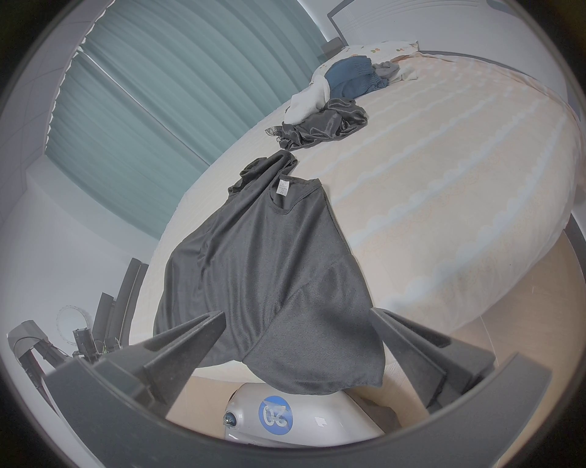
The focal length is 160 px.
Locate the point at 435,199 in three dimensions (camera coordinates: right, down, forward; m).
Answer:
(0.151, -0.037, 0.128)

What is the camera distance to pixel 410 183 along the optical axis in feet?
0.510

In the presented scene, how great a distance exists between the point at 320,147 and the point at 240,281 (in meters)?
0.302

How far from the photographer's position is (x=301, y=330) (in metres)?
0.141

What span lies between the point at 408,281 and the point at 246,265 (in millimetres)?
210

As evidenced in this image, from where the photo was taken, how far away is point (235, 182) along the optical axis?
1.688 ft

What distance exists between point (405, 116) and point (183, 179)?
81.21 inches

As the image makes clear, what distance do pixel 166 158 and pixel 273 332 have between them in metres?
2.032

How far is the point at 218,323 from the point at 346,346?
105 millimetres

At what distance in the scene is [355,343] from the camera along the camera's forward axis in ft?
0.364

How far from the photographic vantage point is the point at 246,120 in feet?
4.240

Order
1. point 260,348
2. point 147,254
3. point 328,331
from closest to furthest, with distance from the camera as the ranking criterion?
point 328,331
point 260,348
point 147,254

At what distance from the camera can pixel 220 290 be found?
0.815ft

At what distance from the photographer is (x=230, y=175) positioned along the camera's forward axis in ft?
1.994

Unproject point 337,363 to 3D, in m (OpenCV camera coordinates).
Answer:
(0.039, 0.112, 0.110)

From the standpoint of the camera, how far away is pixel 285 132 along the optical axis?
1.184ft

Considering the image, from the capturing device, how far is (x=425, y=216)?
12.9 centimetres

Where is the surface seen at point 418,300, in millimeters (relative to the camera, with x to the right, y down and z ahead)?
(104, 55, 103)

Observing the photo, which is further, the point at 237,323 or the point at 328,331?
the point at 237,323

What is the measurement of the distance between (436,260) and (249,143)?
35.25 inches

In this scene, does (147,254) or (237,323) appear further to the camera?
(147,254)

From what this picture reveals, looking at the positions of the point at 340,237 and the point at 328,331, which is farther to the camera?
the point at 340,237

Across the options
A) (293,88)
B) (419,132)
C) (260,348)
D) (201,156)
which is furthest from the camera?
(201,156)
